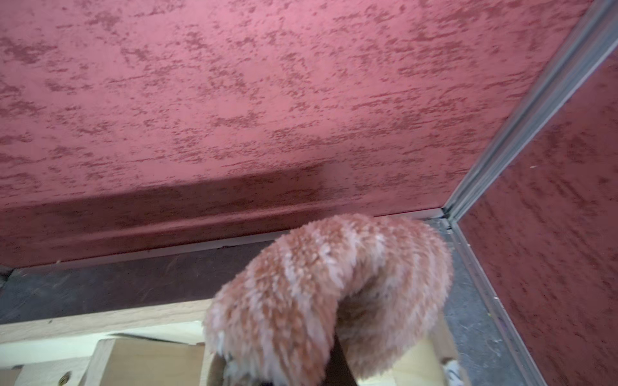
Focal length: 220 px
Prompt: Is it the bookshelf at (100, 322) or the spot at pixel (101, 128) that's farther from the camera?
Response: spot at pixel (101, 128)

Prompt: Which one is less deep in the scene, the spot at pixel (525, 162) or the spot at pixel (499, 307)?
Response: spot at pixel (525, 162)

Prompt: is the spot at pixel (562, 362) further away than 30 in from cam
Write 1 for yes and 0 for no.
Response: 0

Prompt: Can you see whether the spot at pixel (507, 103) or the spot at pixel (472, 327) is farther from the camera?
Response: spot at pixel (472, 327)

